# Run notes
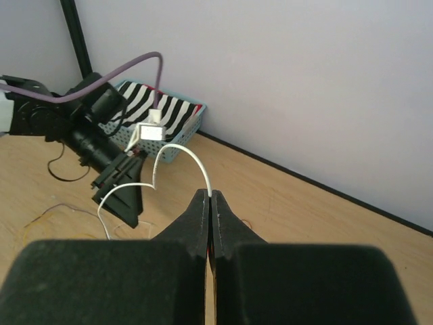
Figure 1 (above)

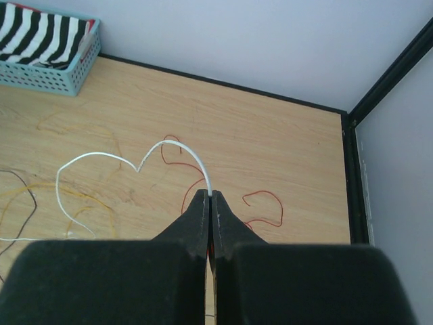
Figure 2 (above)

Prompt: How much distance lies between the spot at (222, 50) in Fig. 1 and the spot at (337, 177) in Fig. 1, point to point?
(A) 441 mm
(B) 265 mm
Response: A

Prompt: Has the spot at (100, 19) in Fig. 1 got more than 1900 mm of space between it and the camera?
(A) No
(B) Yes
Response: A

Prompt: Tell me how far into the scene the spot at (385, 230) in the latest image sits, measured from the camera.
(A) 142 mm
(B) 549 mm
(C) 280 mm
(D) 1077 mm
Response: B

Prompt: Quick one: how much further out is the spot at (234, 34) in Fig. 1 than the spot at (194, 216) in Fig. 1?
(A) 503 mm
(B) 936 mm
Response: A

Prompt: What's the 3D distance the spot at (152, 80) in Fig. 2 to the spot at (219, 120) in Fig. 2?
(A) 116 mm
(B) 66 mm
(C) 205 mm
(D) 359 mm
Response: C

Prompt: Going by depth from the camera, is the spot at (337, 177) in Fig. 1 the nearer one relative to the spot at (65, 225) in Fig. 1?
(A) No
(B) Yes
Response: A

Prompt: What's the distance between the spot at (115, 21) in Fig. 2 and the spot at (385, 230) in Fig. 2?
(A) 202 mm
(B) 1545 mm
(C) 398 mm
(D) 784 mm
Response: D

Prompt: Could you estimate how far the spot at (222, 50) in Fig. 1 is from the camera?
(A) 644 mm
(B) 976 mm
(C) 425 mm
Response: A

